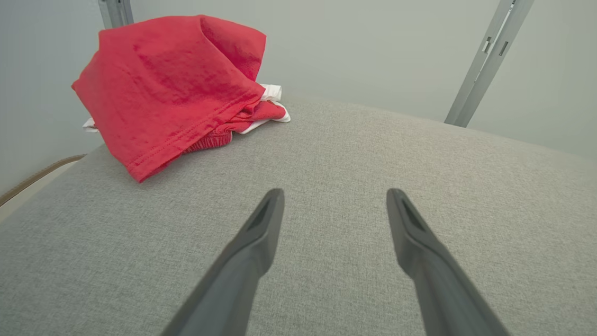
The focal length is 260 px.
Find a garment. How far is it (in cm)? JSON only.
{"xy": [170, 90], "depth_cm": 26.8}
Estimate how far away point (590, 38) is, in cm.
61.8
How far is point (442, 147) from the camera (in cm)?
39.5
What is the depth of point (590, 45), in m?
0.627
